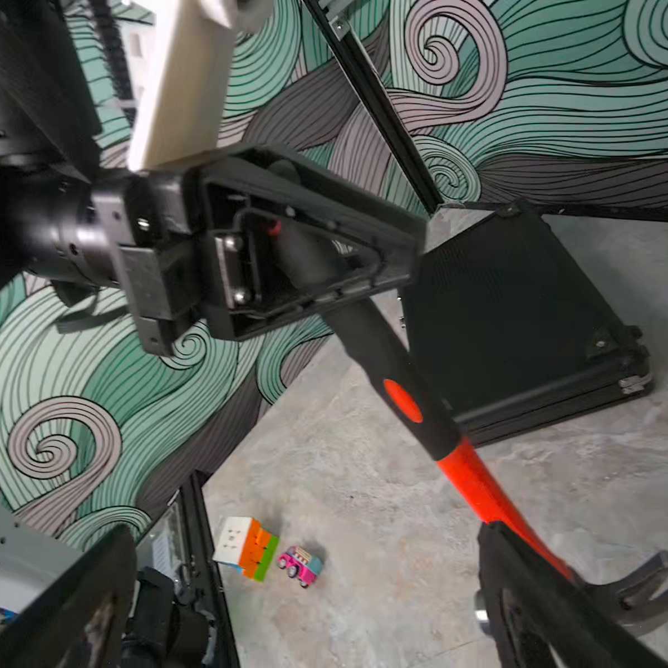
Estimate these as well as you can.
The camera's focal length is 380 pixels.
Ignoring sideways offset, the black case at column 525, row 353 is ahead of the fingertips along the gripper's pointing direction by 28.4 centimetres.
